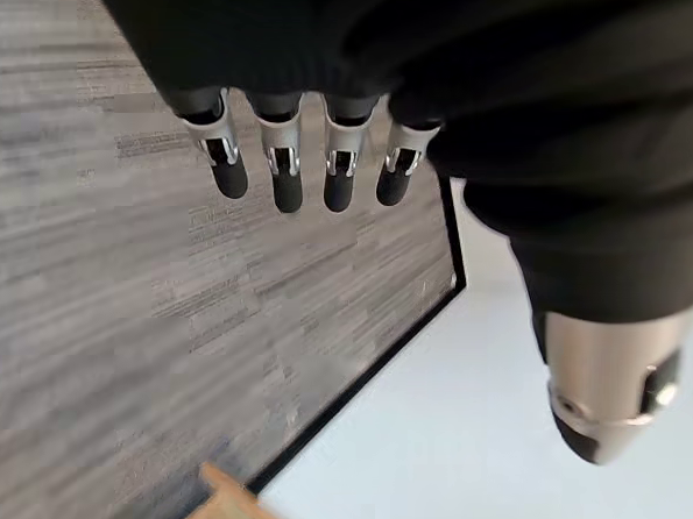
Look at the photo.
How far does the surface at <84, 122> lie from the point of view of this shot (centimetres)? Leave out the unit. 67
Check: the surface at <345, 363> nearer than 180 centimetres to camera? Yes.
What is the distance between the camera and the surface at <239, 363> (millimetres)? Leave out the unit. 878
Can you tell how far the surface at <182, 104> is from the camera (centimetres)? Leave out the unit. 10
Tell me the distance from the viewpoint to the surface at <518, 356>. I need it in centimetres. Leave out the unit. 109
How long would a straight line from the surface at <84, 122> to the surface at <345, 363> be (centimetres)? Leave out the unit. 89
